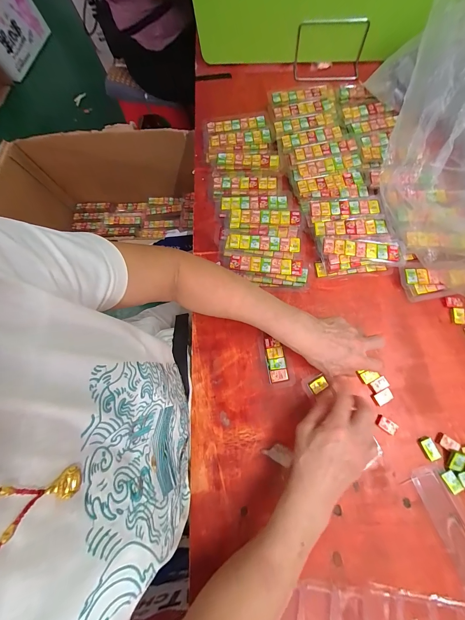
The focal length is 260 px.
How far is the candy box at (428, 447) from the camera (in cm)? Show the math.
Endpoints: (422, 437), (437, 461)
Physical span ≈ 3.9 cm
Span in the image = √((437 − 422)² + (461 − 437)²) = 28 px
Distance from the camera = focal length × physical span / span in the image = 260 × 3.9 / 28 = 36.2 cm
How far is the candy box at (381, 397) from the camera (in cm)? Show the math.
Endpoints: (373, 401), (391, 392)
Physical span ≈ 3.0 cm
Span in the image = √((391 − 373)² + (401 − 392)²) = 20 px
Distance from the camera = focal length × physical span / span in the image = 260 × 3.0 / 20 = 39.0 cm
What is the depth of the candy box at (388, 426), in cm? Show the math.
Endpoints: (376, 418), (396, 431)
Physical span ≈ 3.4 cm
Span in the image = √((396 − 376)² + (431 − 418)²) = 24 px
Distance from the camera = focal length × physical span / span in the image = 260 × 3.4 / 24 = 36.8 cm
